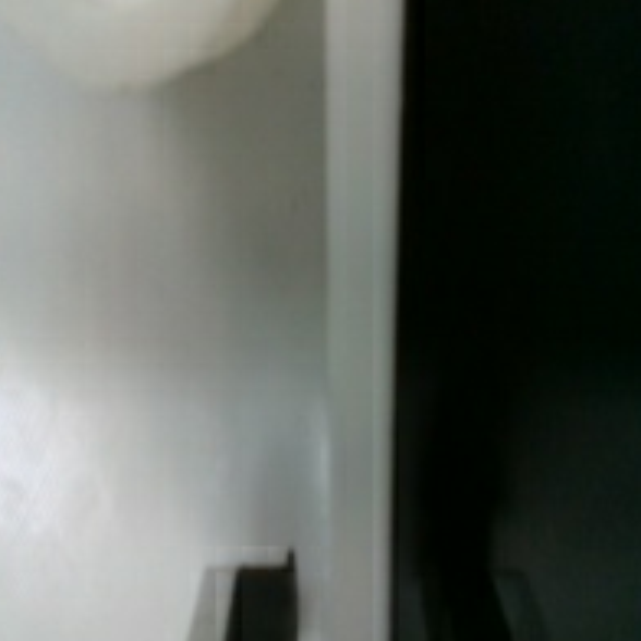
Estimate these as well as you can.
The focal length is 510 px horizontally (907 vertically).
1. What's the camera's distance to the point at (152, 452)?
10.3 cm
2. Looking at this photo, what's the depth of the point at (27, 351)?
10.2 cm
3. Compute the depth of the point at (44, 335) in camera coordinates.
10.1 cm
4. What is the true 3D distance from the point at (609, 446) to the point at (616, 580)?
1.7 cm
5. Given 20 cm, is the point at (613, 452) nearer the camera than that?
yes
